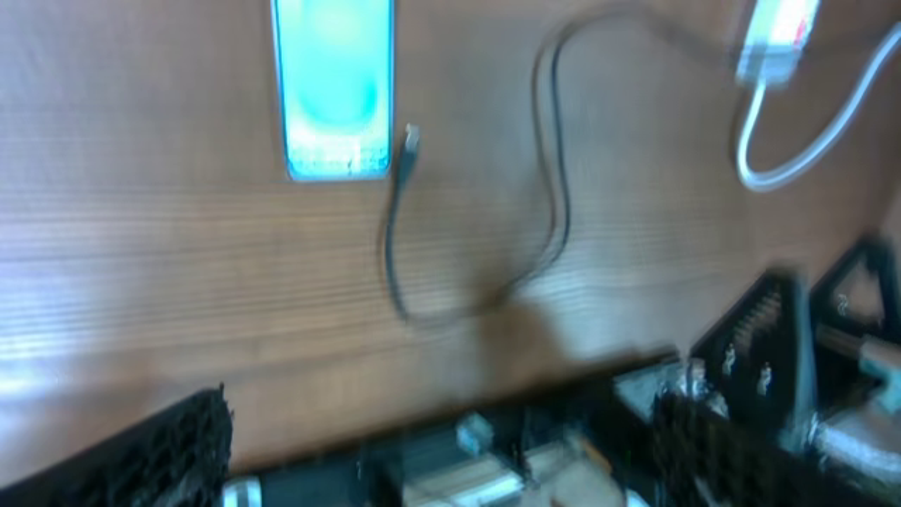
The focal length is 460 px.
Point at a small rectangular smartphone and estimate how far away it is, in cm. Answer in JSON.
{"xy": [332, 34], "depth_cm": 28.2}
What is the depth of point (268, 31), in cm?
26.9
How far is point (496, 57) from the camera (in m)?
0.33
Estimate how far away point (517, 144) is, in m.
0.37
